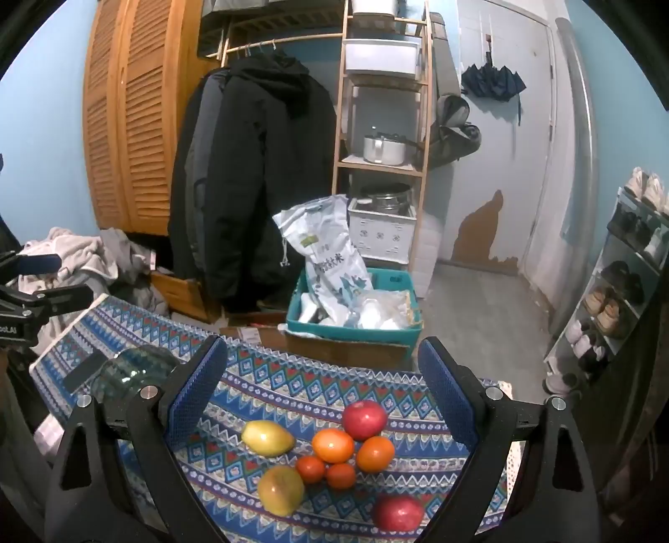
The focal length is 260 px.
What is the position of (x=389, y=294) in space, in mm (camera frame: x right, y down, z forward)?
(165, 61, 633)

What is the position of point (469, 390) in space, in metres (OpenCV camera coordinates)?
(0.050, 0.041, 0.071)

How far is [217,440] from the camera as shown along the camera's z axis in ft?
1.106

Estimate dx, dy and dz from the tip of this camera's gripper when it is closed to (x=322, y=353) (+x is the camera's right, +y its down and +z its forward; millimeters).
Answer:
(-5, 192, 556)

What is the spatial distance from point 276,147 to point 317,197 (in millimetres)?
213

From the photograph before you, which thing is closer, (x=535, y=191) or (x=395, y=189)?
(x=395, y=189)

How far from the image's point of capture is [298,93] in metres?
0.691

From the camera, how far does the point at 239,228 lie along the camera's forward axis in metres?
0.689

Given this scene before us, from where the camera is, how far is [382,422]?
0.349 meters

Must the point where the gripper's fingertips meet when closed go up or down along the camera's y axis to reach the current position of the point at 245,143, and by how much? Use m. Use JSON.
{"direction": "up", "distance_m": 0.380}

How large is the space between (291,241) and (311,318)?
0.219m

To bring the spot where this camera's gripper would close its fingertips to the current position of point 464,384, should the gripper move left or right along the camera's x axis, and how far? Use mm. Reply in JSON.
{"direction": "right", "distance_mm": 48}

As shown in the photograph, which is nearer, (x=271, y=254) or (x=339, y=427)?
(x=339, y=427)

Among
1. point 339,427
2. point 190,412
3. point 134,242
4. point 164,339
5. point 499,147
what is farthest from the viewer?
point 499,147

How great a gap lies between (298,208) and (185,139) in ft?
1.463

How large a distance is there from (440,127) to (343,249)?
20.61 inches

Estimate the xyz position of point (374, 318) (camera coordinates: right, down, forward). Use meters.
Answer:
(0.135, 0.129, 0.664)

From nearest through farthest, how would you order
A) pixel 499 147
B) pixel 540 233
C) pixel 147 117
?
pixel 147 117
pixel 499 147
pixel 540 233

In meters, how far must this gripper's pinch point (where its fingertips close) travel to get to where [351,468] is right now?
0.313

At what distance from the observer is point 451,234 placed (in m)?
1.558

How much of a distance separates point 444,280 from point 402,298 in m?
1.038

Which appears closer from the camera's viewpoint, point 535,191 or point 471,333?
point 471,333

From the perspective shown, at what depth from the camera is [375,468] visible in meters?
0.293

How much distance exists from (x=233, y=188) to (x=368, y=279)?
48.3 cm

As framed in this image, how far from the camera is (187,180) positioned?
2.189ft

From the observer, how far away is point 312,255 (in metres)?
0.666

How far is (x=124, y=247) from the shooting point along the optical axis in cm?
84.5
